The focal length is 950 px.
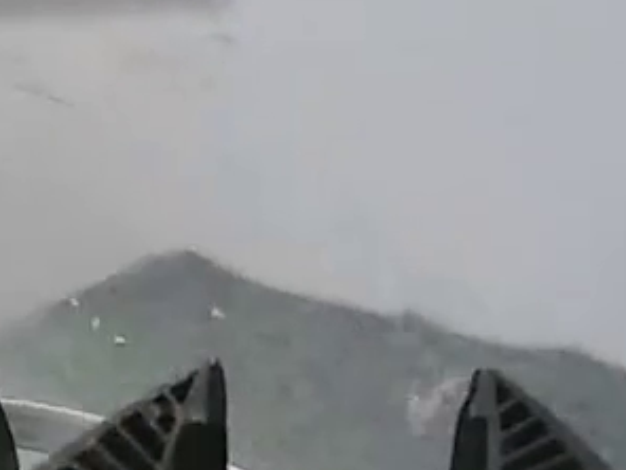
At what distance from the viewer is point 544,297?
523 millimetres

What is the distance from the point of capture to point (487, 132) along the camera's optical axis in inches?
20.28

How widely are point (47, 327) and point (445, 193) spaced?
0.944 ft

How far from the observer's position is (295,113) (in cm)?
61.4

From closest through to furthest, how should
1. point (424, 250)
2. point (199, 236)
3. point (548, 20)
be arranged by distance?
point (548, 20), point (424, 250), point (199, 236)

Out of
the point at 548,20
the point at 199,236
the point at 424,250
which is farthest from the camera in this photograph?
the point at 199,236

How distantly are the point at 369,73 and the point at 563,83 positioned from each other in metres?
0.13

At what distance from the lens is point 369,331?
0.57 m

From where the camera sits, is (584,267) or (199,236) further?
(199,236)

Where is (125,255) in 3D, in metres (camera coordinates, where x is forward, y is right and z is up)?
(0.818, -0.161, -0.017)

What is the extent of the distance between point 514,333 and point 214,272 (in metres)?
0.23

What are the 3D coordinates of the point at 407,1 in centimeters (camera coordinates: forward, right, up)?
(52.3, 5.2, 12.9)

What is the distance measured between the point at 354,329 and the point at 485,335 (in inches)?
3.08

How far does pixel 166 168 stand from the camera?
28.97 inches

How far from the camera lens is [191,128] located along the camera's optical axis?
694mm

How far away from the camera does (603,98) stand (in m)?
0.46

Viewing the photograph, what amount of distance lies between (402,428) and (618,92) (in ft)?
0.64

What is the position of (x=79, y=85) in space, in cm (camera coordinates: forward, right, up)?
(78.0, -19.3, 12.3)

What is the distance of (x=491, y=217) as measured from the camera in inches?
20.96

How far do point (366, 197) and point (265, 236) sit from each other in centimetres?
11.0

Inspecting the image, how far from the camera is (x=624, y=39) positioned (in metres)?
0.45

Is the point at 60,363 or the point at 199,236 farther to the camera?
the point at 199,236
